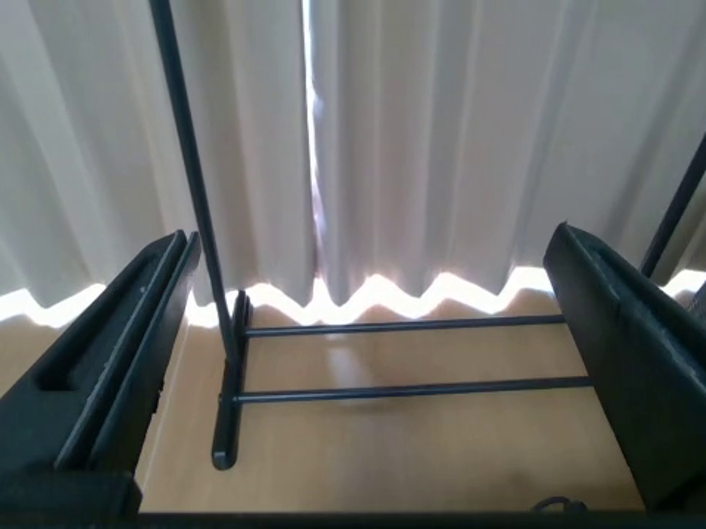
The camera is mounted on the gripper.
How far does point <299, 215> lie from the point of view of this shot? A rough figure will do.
About 37 in
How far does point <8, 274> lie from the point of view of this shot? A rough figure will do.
About 41 in
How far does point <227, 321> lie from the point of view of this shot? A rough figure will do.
About 34 in
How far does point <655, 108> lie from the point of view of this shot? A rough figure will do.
About 33 in
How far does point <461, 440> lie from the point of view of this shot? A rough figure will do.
About 33 in
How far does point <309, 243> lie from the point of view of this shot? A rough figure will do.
About 39 in
